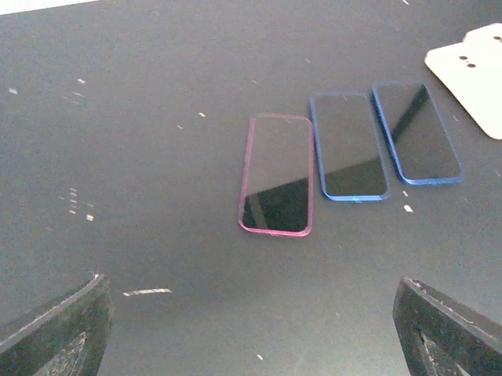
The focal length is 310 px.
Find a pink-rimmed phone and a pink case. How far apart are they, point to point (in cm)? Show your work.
Pink-rimmed phone: at (278, 180), depth ≈ 33.7 cm
Pink case: at (274, 233), depth ≈ 30.8 cm
Difference across the image ≈ 5.4 cm
Depth difference = 33.7 − 30.8 = 2.9 cm
Total distance = √(difference across the image² + depth difference²) = √(5.4² + 2.9²) = 6.1 cm
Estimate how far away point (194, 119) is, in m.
0.377
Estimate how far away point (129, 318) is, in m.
0.271
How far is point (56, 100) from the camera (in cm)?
38.8
